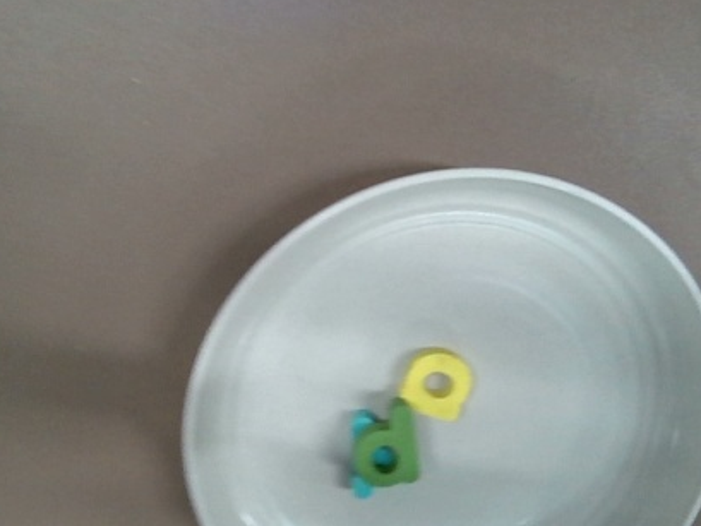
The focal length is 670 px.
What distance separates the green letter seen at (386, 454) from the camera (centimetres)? Roughly 24.8cm from the viewpoint.
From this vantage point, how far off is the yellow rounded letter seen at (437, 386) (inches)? I'd estimate 9.9in.
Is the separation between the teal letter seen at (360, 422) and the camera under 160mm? no
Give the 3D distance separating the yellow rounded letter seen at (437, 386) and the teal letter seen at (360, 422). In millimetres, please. About 33mm, straight-line.
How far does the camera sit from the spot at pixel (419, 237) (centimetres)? The spot at pixel (419, 237) sits about 23.7cm away.
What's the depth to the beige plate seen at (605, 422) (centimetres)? Somewhere near 25.9cm.
